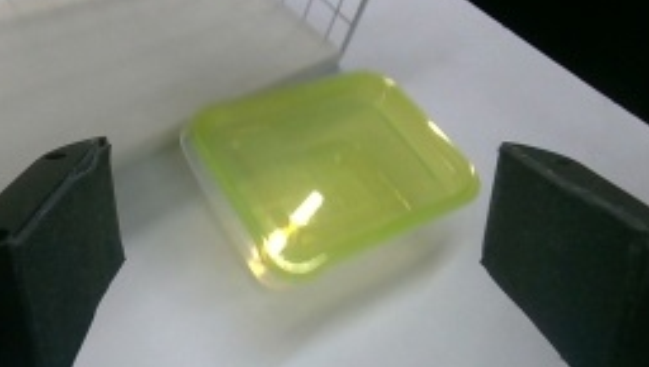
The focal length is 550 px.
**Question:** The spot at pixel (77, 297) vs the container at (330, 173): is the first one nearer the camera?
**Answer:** Yes.

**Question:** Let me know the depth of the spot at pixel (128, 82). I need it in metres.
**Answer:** 0.336 metres.

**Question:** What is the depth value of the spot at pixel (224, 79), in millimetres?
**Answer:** 368 millimetres.

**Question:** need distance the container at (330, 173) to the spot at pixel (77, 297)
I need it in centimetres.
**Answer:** 27.6 centimetres.

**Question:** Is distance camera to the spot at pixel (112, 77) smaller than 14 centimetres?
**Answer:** No.

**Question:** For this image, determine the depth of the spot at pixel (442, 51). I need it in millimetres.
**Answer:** 517 millimetres.

